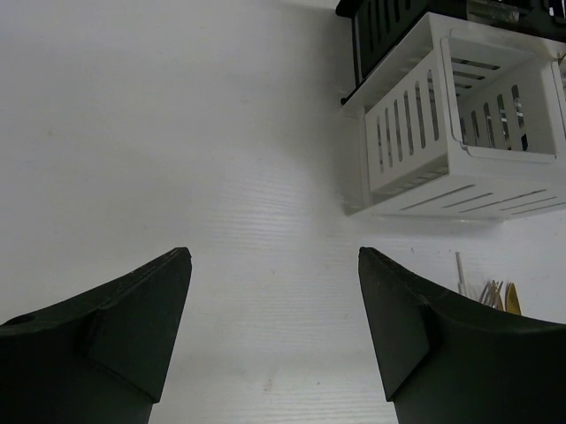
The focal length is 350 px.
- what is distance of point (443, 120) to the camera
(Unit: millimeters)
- 202 mm, roughly.
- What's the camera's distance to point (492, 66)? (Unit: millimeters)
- Around 245 mm.
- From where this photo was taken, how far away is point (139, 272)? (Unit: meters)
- It's about 0.111 m away.
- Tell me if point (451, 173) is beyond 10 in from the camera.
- No
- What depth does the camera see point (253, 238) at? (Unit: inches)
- That's 11.3 in.
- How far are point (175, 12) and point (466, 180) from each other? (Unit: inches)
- roughly 10.9 in
